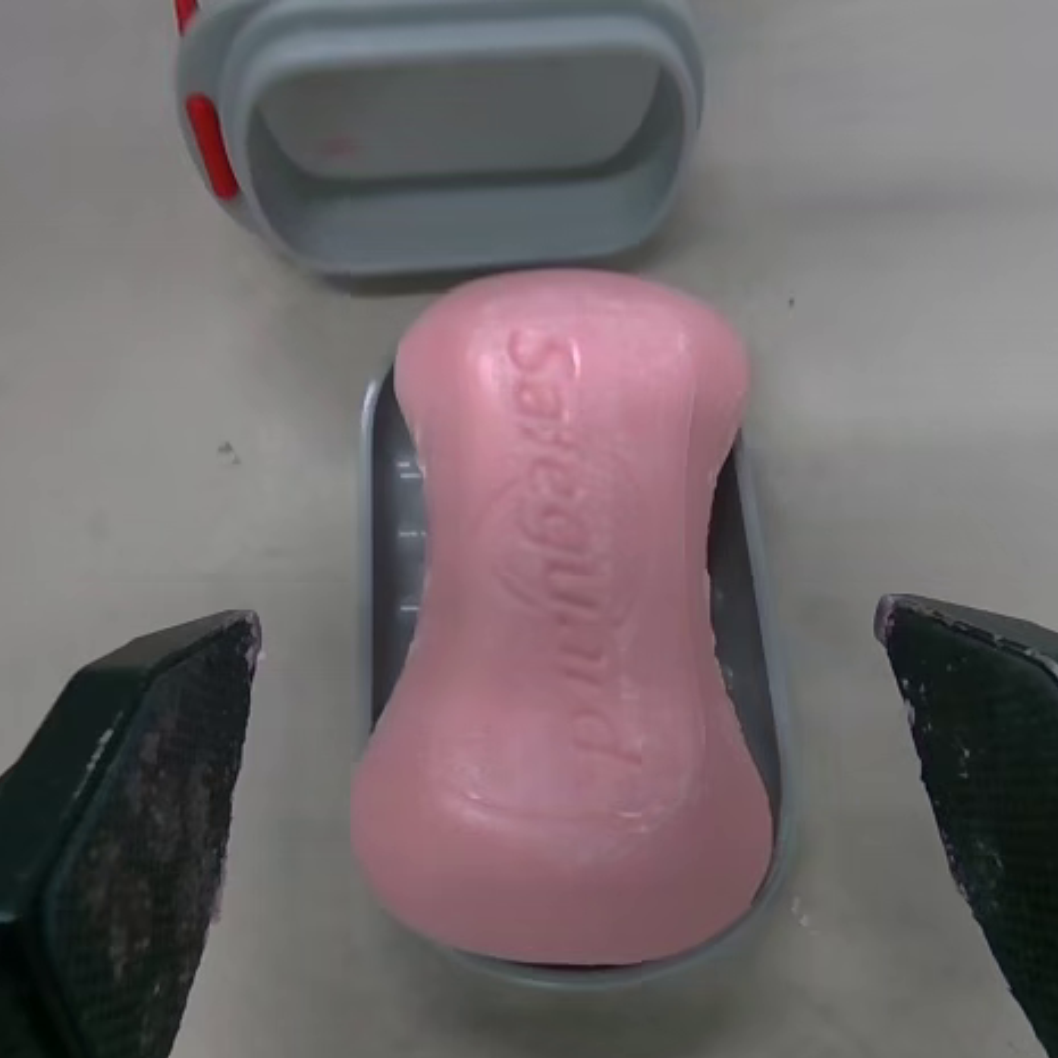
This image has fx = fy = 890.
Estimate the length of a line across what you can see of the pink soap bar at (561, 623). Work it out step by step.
Physical size ≈ 8.5 cm
Edge pixels: (561, 271), (561, 963)
Apparent size = 963 − 271 = 692 px
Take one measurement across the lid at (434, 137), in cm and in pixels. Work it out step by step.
Physical size ≈ 7.5 cm
Edge pixels: (185, 137), (692, 137)
Apparent size = 692 − 185 = 507 px
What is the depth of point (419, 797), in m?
0.100
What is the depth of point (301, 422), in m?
0.147
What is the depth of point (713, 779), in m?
0.100
